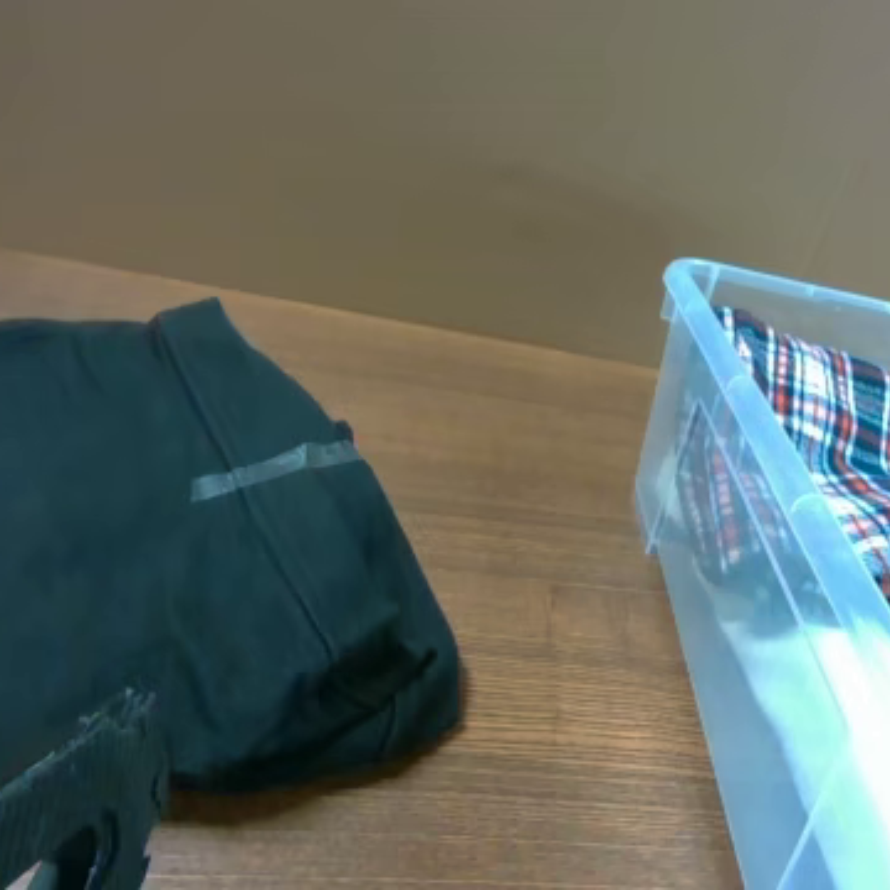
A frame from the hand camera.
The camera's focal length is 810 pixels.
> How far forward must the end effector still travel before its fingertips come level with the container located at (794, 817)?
95mm
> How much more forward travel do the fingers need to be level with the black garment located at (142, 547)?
171mm
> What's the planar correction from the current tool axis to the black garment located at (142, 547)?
149mm to the left / 87mm down
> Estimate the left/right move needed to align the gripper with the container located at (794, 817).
71mm to the right
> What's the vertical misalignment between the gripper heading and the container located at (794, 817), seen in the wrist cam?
132mm down
